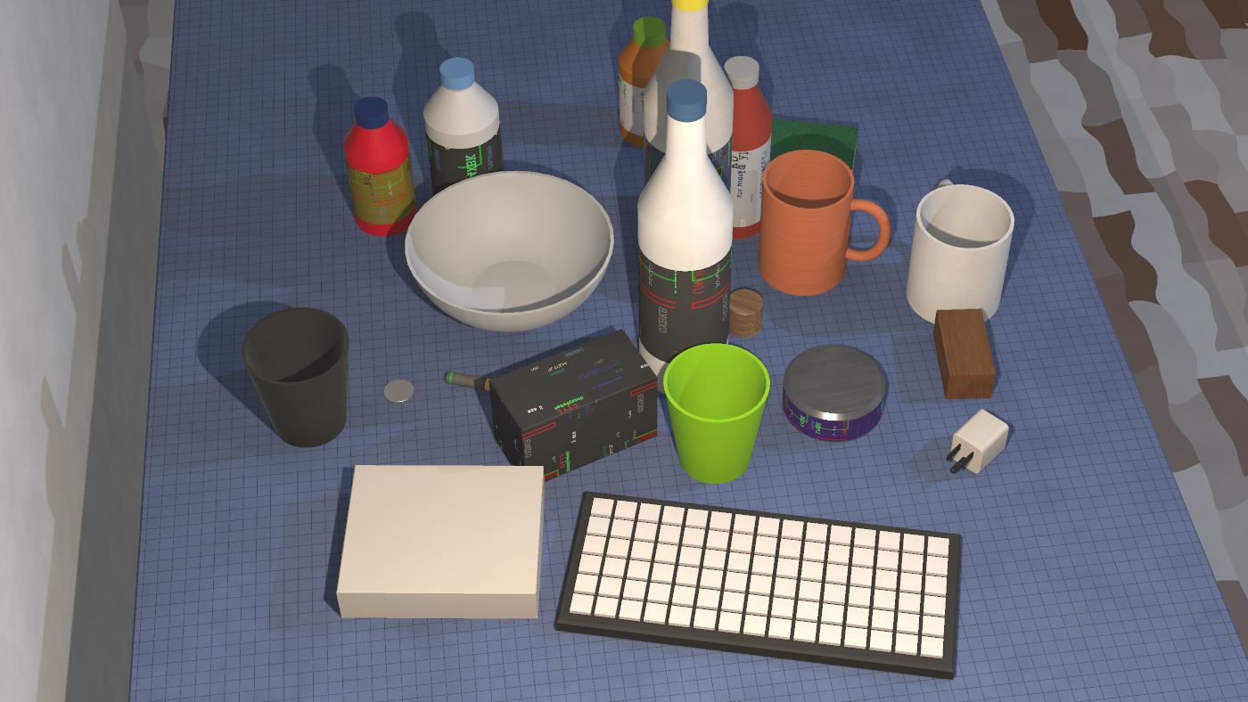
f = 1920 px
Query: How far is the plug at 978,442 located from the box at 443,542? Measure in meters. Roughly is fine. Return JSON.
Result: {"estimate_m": 0.4}
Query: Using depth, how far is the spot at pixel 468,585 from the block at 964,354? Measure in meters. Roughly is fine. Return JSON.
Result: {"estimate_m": 0.5}
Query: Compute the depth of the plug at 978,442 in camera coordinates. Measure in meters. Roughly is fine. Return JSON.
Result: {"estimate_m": 1.6}
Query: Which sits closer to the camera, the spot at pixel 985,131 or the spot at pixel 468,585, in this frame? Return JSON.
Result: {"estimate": "spot at pixel 468,585"}
